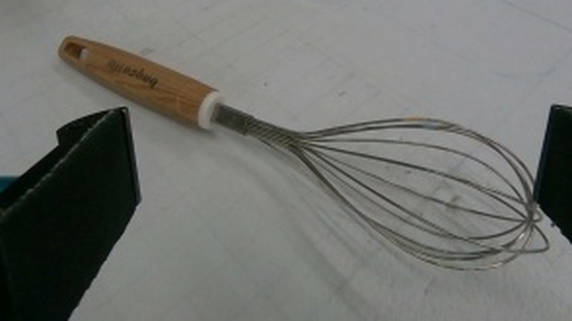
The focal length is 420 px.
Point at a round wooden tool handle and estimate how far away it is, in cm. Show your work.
Pixel: (144, 80)
Edge pixels: (130, 97), (145, 61)
Size in the image = sqrt((145 - 130)**2 + (97 - 61)**2) = 39 px
Actual size ~ 2.1 cm
Depth = focal length * actual size / size in the image = 420 * 2.1 / 39 = 22.6 cm
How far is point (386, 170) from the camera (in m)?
0.20
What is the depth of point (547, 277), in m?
0.17
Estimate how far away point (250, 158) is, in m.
0.21
